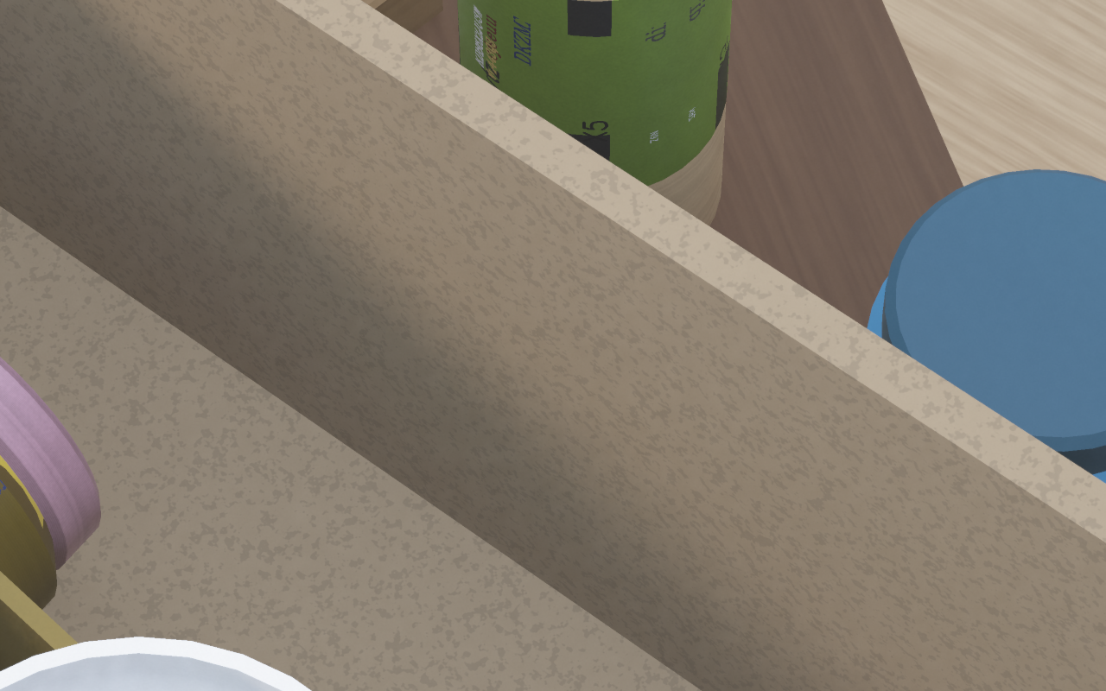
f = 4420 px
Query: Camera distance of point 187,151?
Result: 93.0 cm.
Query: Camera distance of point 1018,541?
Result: 81.1 cm.
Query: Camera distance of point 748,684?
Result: 94.1 cm.
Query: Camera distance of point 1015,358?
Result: 85.6 cm.
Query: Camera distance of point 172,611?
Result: 97.0 cm.
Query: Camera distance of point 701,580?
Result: 91.8 cm.
